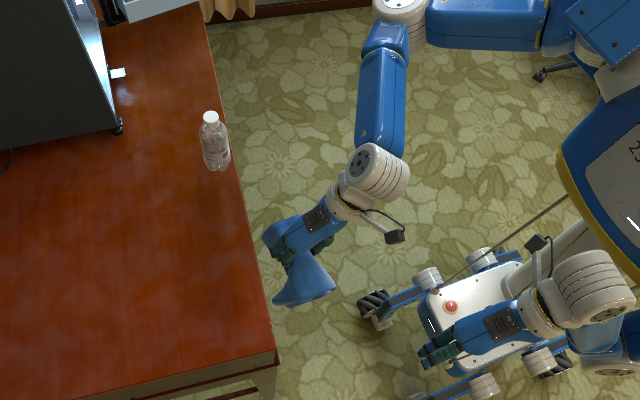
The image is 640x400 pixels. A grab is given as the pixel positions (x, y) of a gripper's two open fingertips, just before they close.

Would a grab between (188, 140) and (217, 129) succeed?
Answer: No

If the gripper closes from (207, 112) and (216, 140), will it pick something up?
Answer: Yes

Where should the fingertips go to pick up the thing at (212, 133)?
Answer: [[197, 130], [228, 129]]

